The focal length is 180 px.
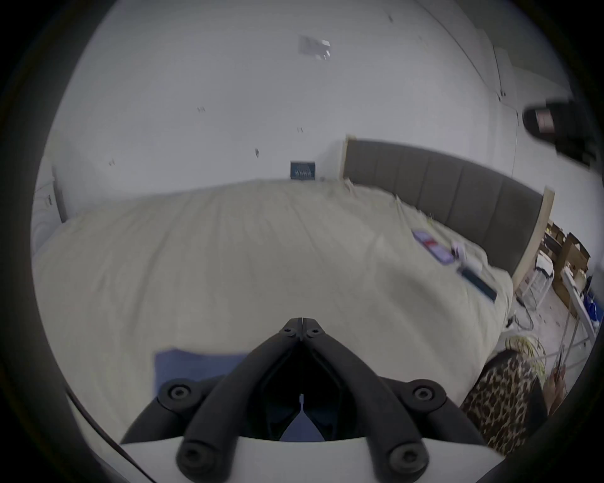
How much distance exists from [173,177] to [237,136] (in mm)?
448

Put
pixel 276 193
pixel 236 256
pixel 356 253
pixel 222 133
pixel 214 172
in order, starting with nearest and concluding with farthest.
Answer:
pixel 236 256 < pixel 356 253 < pixel 276 193 < pixel 222 133 < pixel 214 172

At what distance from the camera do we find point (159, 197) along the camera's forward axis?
722 mm

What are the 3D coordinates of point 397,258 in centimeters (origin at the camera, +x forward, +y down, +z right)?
(40.2, 4.0, 23.5)

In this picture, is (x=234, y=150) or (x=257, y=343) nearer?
(x=257, y=343)

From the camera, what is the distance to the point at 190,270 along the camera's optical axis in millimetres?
305

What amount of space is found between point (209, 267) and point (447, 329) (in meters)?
0.477

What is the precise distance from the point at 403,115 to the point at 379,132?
36.7 cm

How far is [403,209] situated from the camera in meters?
0.657

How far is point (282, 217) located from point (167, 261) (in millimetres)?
348

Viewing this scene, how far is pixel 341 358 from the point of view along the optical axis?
0.214ft

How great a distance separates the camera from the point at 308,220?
0.536m

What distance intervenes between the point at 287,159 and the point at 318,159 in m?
0.227

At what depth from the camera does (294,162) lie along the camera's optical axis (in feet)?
3.576

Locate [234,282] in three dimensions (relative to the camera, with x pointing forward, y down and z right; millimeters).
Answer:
(300, 72, -122)

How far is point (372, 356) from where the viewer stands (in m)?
0.205

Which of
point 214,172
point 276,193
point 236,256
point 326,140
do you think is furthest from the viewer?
point 326,140

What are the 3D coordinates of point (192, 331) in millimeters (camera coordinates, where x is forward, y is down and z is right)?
(204, 129, -157)

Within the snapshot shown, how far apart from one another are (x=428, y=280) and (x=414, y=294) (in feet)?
0.243

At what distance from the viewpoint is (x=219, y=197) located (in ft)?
2.294

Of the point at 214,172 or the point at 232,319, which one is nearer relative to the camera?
the point at 232,319

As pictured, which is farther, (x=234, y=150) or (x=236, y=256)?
(x=234, y=150)

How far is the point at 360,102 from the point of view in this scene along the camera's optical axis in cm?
100.6
